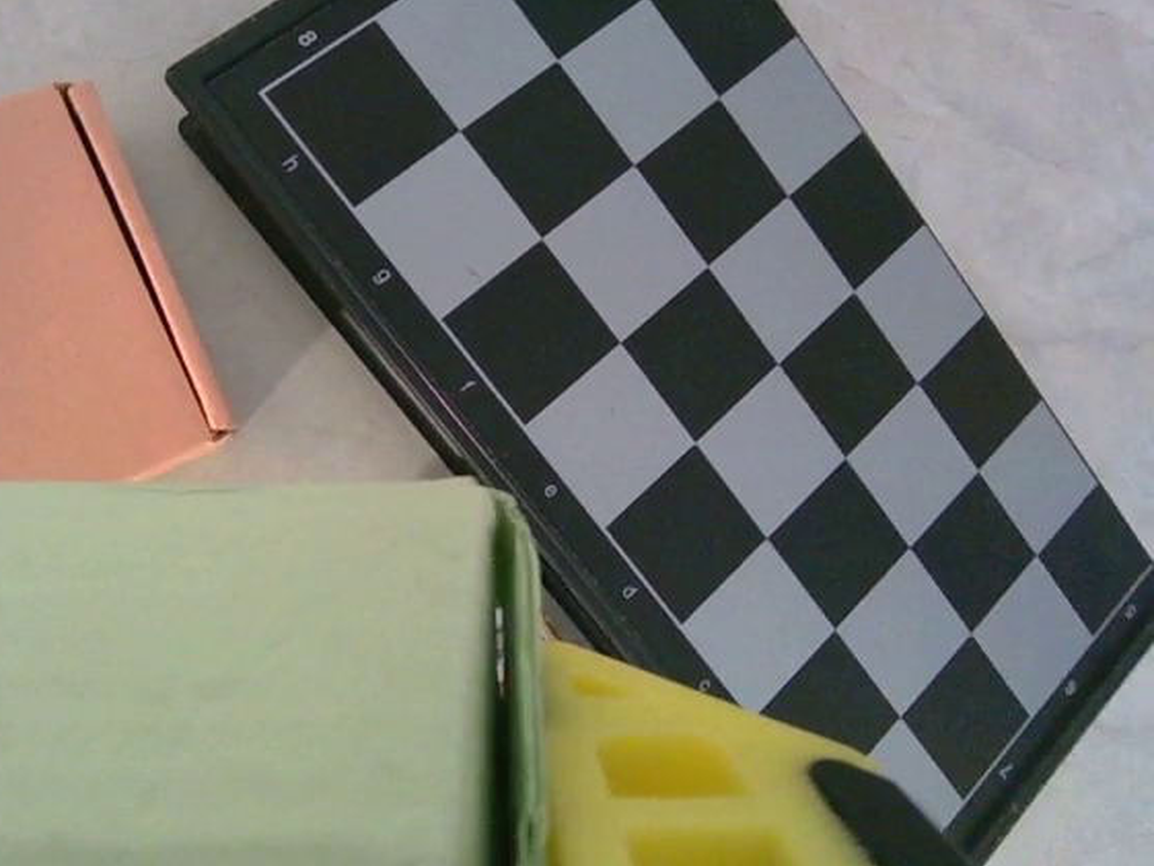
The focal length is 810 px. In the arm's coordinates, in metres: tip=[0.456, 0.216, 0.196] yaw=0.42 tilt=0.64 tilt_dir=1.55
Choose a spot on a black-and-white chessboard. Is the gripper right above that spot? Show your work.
Black-and-white chessboard: pixel (539, 138)
Going straight down, the gripper lands at: (347, 559)
Error right in the image: about 0.056 m
Error up in the image: about 0.123 m
Image right, in the arm's axes = (cos(yaw), sin(yaw)) = (cos(0.42), sin(0.42)) = (0.913, 0.408)
Image up, in the arm's axes = (-sin(yaw), cos(yaw)) = (-0.408, 0.913)
Move = error right * image right + error up * image up = 0.056 * (0.913, 0.408) + 0.123 * (-0.408, 0.913) = (0.001, 0.135) m
New position = tip + move = (0.456, 0.216) + (0.001, 0.135) = (0.457, 0.351) m
Distance to move = sqrt(0.001^2 + 0.135^2) = 0.135 m
Lined up (within 0.02 m)? 0.135 >= 0.02, so no
